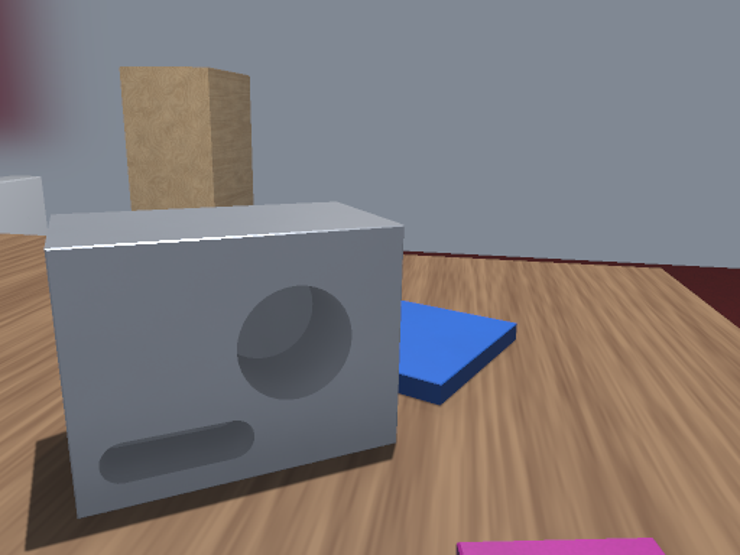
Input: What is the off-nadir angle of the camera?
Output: 75 deg.
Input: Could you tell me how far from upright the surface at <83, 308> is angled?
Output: 0 deg.
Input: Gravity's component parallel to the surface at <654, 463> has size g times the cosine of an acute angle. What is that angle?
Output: 90 deg.
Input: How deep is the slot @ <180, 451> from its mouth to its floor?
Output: 2.4 centimetres.
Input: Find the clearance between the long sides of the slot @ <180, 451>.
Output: 1.5 centimetres.
